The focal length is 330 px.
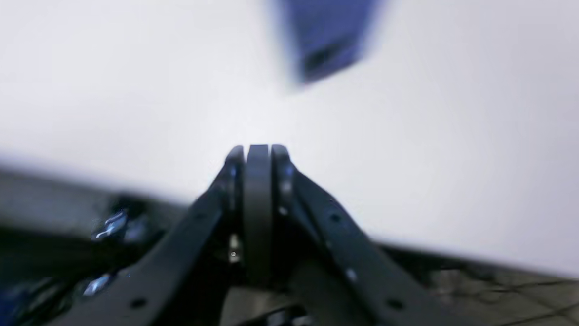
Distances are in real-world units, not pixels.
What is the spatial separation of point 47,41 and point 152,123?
57 millimetres

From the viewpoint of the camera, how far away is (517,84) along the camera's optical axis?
0.689 feet

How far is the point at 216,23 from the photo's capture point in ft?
0.55

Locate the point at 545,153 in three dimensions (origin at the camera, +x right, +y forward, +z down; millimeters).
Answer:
(157, 206, -5)

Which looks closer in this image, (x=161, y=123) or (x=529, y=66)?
(x=161, y=123)

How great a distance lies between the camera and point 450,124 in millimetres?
193

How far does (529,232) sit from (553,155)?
53 mm

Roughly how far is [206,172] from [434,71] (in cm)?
14.2

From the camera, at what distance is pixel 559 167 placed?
8.14 inches

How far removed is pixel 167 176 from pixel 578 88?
261 mm

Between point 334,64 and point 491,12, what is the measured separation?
0.12 metres

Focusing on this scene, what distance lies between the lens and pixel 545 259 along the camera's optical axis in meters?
0.19

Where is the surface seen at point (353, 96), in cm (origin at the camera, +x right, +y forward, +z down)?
(3.4, 18.1, -3.5)

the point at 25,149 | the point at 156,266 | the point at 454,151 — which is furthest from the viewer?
the point at 454,151

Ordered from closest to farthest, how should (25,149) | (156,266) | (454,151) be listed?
(156,266) < (25,149) < (454,151)

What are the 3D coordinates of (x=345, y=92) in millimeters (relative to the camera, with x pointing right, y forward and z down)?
(29, 180, -37)

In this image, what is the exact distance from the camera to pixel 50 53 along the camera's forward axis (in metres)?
0.15

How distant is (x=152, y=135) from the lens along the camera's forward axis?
151mm

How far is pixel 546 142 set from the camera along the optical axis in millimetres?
208

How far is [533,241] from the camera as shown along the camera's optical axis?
0.19 m

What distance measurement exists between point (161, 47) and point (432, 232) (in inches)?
6.47

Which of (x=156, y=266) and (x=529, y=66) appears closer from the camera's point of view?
(x=156, y=266)

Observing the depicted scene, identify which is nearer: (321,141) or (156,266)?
(156,266)
